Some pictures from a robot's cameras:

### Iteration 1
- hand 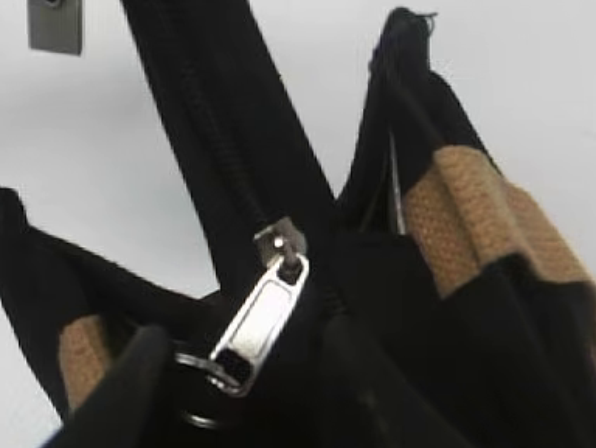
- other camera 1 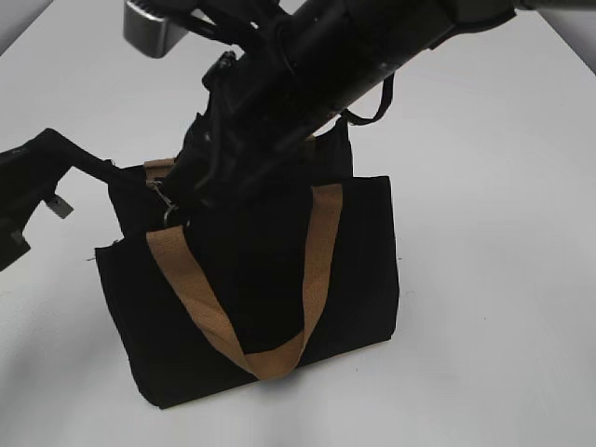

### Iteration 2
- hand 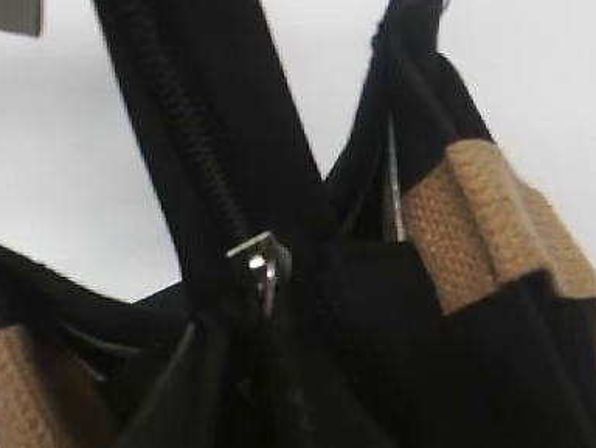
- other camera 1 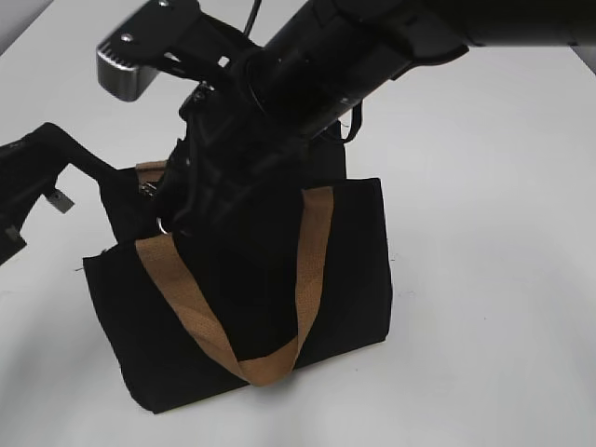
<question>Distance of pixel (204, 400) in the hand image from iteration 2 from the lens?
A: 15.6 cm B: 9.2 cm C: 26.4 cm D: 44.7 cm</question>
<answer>B</answer>
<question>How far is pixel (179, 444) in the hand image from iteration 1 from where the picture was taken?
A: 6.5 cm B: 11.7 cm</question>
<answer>B</answer>
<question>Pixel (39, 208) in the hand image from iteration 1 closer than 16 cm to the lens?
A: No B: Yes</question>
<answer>A</answer>
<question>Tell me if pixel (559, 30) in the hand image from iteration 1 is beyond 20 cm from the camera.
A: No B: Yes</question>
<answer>B</answer>
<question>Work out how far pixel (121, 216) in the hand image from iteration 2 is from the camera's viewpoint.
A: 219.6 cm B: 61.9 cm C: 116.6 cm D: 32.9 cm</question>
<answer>D</answer>
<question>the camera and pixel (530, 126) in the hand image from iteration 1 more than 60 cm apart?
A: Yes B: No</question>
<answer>B</answer>
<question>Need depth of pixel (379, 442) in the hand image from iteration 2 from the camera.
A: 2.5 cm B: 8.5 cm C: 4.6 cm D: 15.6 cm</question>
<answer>B</answer>
